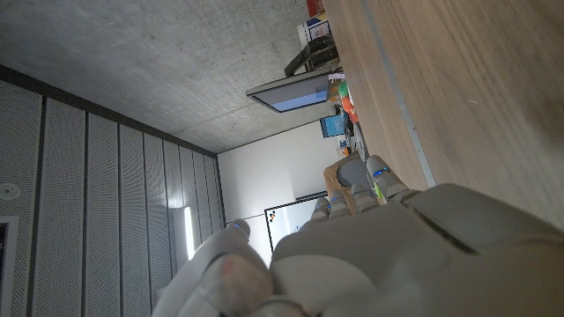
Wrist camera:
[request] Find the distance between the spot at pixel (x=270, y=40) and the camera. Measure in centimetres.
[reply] 120.8cm
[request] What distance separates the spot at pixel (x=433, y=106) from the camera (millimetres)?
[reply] 191mm
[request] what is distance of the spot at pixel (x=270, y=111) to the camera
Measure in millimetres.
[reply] 1995mm
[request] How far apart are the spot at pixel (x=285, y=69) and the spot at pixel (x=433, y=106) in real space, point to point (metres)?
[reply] 0.955m
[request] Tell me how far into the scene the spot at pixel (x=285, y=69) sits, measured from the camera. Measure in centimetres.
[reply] 103.4cm
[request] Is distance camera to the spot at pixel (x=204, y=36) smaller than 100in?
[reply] yes
